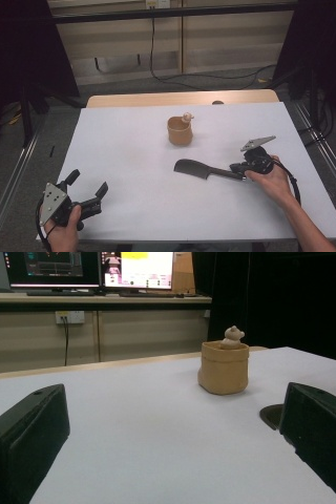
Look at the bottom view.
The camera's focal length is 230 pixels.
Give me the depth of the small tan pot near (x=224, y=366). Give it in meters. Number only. 0.367
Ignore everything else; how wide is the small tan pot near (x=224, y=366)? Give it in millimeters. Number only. 76
